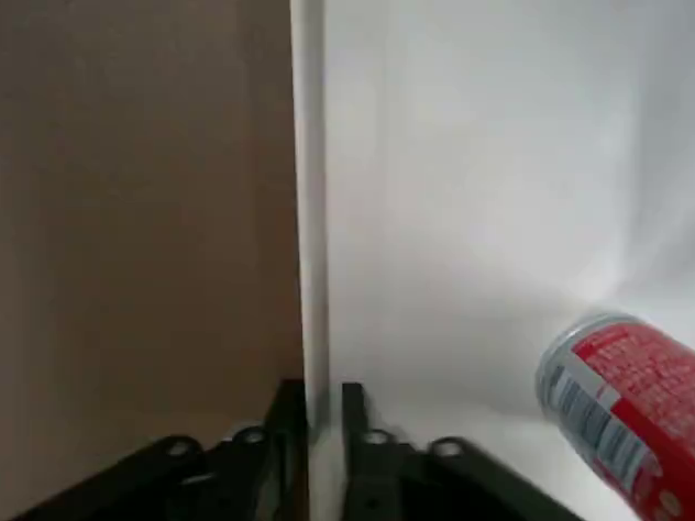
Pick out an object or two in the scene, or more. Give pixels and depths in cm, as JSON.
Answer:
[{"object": "cola", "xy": [617, 413], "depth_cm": 11.4}]

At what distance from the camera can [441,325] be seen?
14.5 centimetres

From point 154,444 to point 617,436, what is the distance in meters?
0.119

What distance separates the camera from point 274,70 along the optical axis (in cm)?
11.9

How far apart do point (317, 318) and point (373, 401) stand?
0.038 metres

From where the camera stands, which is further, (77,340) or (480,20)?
(77,340)

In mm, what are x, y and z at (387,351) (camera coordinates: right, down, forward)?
(14, 31, 146)

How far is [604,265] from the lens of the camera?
0.459 feet

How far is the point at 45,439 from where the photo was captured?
15.3 cm

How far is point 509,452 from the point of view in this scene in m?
0.158

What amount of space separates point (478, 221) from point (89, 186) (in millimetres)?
119

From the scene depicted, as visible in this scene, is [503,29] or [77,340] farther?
[77,340]

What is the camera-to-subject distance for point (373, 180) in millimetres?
130

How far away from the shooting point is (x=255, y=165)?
0.422 feet

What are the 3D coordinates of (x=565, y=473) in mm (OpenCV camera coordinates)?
(83, 81, 159)

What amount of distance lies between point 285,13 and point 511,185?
0.082 meters

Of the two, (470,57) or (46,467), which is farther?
(46,467)

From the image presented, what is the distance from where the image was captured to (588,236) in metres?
0.137
